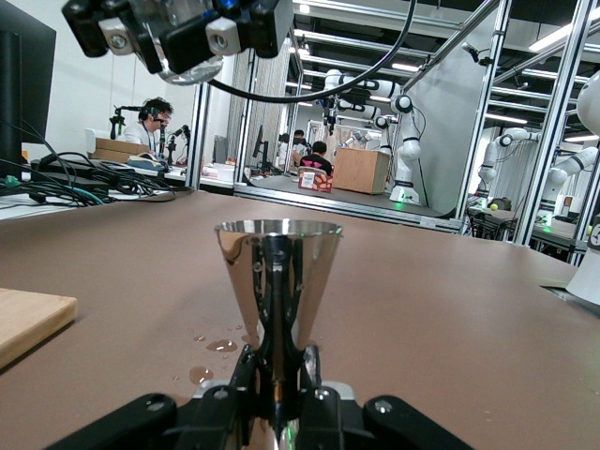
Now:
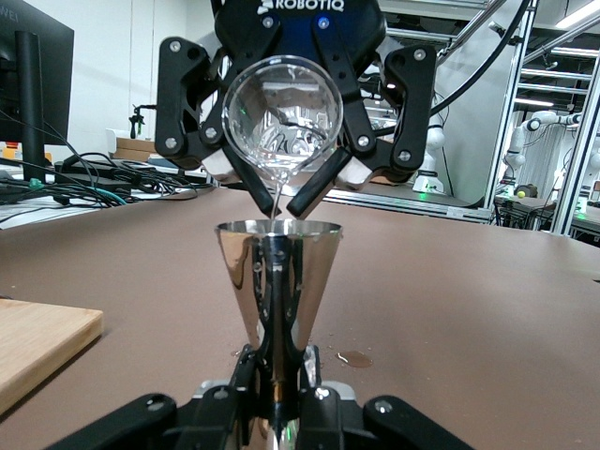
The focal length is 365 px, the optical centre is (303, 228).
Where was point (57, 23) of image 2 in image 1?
[40, 24]
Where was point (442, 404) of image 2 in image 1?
[378, 383]
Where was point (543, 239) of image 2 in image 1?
[504, 249]
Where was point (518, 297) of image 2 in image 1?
[468, 299]
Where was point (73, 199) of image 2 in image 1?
[49, 197]
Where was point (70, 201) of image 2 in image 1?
[46, 199]
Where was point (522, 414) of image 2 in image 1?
[445, 392]
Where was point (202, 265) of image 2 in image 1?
[174, 263]
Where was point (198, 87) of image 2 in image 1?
moved
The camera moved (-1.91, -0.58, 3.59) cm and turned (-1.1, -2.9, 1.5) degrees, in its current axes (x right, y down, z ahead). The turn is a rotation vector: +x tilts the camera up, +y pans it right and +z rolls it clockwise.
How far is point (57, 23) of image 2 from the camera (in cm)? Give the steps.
Same point in image 1: (40, 24)
Lens distortion: small
Without the rotation = (40, 24) rotated by (1.1, 2.9, -1.5) degrees = (59, 29)
Shift in y = 29 - 23 = 6 px, too small to triangulate
Depth ≈ 92.5 cm
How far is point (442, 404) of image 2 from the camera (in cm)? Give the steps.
Same point in image 1: (378, 383)
Lens distortion: small
Without the rotation = (378, 383) rotated by (1.1, 2.9, -1.5) degrees = (401, 374)
Shift in x = 401 - 442 = -41 px
Pixels from centre = 401 - 303 = 98 px
Depth = (focal length * move right - pixels from centre * move ahead) / shift = (365 * (-1.91) - 98 * 3.59) / (-41) = (-697.15 - 351.82) / (-41) = -1048.97 / (-41) = 25.6 cm
